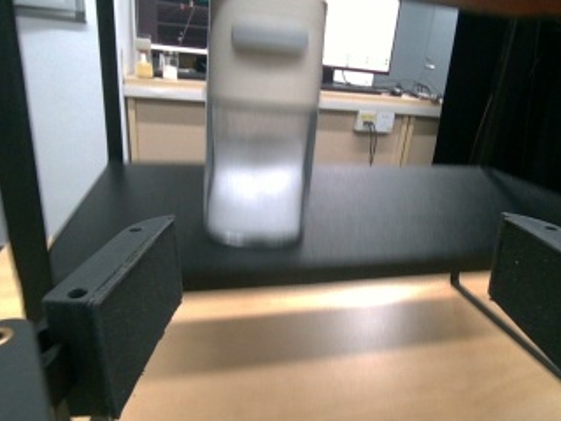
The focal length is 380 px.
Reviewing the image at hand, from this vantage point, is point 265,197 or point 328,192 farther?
point 328,192

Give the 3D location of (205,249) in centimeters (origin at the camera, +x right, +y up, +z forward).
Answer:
(-3.6, -1.9, 18.6)

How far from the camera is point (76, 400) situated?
0.066m

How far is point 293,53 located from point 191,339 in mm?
265

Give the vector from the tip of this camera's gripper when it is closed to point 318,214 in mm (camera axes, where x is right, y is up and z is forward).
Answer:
(10, 5, 124)

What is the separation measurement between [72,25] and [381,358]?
4.860 feet

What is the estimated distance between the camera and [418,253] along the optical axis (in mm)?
194

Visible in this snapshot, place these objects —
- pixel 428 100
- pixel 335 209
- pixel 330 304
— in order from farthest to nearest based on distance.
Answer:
pixel 428 100 → pixel 330 304 → pixel 335 209

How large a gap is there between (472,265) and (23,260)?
0.202 meters

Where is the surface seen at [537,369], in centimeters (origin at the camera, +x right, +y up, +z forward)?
(22.8, -14.1, 32.6)

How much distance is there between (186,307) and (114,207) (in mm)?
177

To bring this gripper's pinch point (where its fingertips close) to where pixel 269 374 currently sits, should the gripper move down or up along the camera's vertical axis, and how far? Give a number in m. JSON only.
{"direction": "down", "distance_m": 0.125}

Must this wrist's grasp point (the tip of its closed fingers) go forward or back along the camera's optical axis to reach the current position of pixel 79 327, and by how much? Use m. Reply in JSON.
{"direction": "back", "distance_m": 0.050}

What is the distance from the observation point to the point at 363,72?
1939mm

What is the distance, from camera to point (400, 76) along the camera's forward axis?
2048 mm

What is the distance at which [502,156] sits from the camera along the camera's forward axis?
1.494 metres

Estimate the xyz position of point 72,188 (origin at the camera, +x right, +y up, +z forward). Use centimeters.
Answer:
(-80.3, 8.5, 149.8)

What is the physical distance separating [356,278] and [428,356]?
20.8 centimetres

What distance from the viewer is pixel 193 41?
175.1cm

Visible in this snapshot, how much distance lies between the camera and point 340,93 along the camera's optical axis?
1.710 metres

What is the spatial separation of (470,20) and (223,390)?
5.500ft

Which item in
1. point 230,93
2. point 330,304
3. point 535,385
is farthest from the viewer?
point 330,304

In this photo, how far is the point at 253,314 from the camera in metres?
0.380

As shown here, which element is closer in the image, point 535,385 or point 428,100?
point 535,385

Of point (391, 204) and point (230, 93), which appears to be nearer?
point (230, 93)

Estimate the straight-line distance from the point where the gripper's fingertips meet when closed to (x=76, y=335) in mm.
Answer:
70

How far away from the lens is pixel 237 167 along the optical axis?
0.182m
